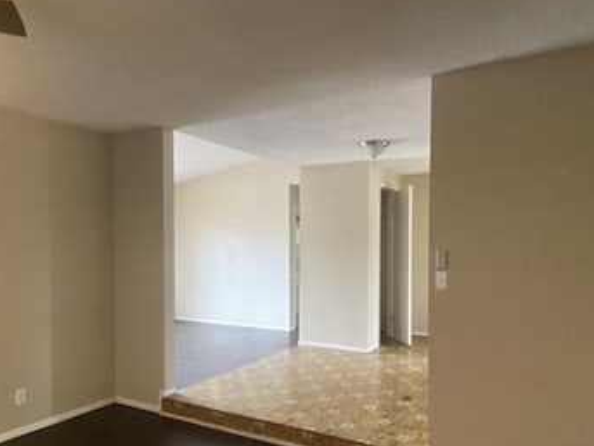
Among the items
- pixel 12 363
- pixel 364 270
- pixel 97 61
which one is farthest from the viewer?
pixel 364 270

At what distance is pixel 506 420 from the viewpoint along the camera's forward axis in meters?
2.38

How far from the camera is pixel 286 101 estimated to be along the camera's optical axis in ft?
10.4

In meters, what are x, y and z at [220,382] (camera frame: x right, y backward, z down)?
(-0.66, -4.19, 1.43)

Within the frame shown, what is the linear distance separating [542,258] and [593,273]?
233 mm

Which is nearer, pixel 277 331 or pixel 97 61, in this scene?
pixel 97 61

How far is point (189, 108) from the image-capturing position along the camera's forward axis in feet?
11.0

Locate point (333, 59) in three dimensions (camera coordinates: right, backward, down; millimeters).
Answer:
(191, -2458, -810)

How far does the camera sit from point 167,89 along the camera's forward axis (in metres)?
2.96

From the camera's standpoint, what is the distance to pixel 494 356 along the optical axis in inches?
95.8

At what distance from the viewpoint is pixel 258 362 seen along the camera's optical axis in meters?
4.92

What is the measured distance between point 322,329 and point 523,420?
3.33 metres

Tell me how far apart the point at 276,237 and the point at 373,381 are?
10.4ft

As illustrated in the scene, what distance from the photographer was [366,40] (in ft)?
7.31

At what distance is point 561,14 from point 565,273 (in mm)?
1171

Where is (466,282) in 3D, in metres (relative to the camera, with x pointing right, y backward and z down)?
(0.93, -2.54, 0.33)

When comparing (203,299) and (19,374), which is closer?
(19,374)

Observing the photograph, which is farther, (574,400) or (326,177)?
(326,177)

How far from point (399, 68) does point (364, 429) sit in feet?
7.37

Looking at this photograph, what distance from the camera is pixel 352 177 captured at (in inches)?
215

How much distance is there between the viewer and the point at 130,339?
4.03 m

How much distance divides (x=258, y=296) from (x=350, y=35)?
5258 millimetres

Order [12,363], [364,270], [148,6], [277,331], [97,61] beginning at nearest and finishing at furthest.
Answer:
[148,6]
[97,61]
[12,363]
[364,270]
[277,331]
